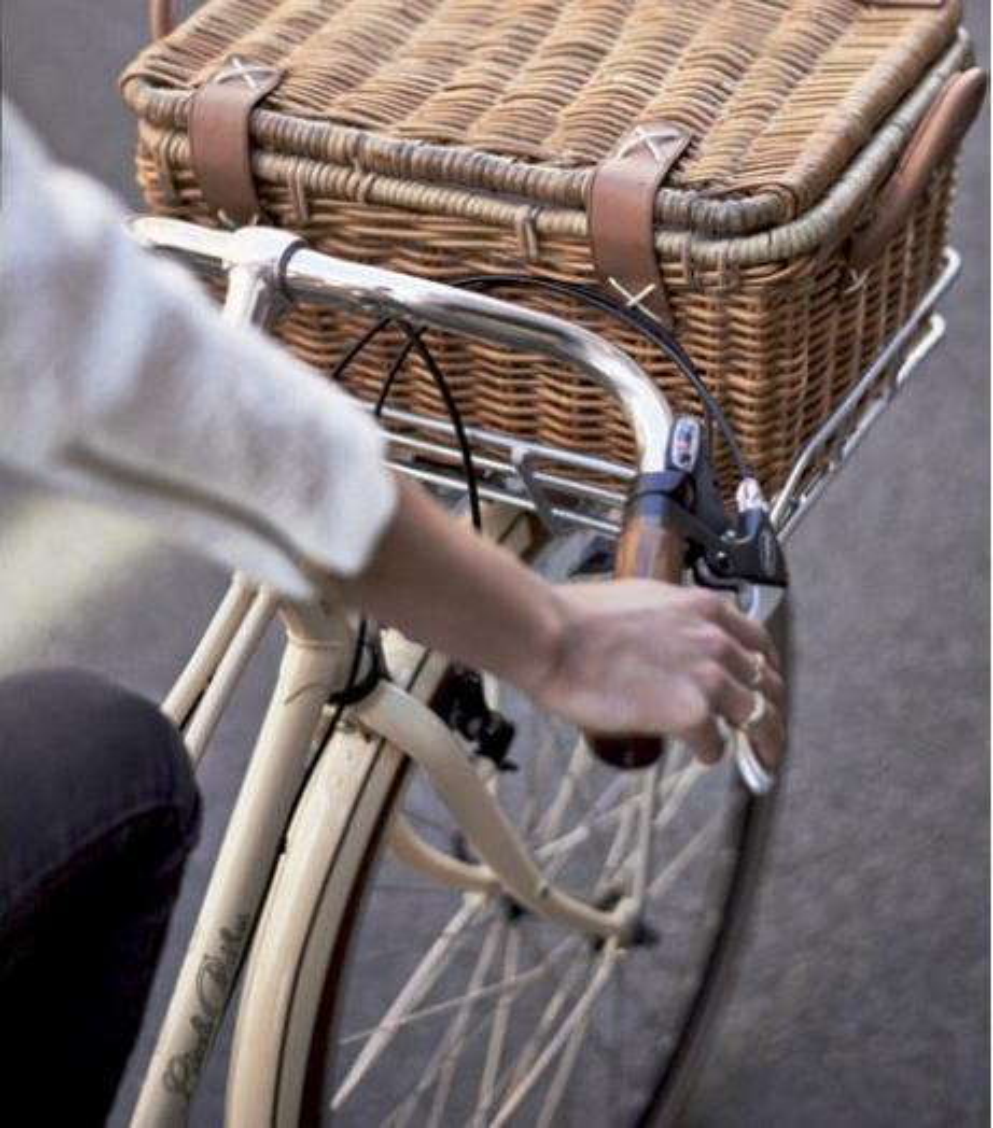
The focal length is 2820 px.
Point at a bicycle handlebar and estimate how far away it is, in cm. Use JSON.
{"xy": [459, 313], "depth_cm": 125.1}
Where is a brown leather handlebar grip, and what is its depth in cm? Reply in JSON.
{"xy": [640, 565], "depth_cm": 114.3}
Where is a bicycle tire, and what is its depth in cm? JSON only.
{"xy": [505, 931], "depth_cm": 183.9}
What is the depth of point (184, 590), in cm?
225.0
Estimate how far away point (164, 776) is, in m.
1.182
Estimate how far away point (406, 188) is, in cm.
136.8
